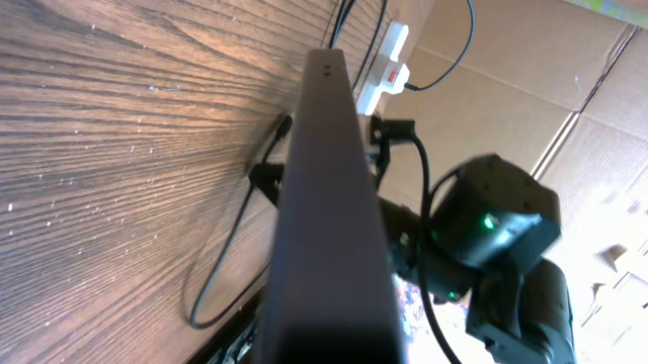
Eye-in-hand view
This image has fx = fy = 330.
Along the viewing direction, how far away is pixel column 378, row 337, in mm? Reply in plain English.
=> From the lens, pixel column 378, row 337 is about 42 mm away.
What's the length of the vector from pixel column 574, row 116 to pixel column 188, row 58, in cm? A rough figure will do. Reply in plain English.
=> The 3D distance between pixel column 574, row 116 and pixel column 188, row 58 comes to 97 cm.
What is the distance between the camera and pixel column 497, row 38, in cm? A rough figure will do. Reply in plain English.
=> Relative to the camera, pixel column 497, row 38 sits at a depth of 86 cm.
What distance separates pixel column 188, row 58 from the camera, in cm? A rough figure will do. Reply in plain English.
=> Pixel column 188, row 58 is at a depth of 17 cm.
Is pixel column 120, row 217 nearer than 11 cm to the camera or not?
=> nope
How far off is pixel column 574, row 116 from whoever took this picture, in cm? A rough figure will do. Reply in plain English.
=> Pixel column 574, row 116 sits 83 cm from the camera.
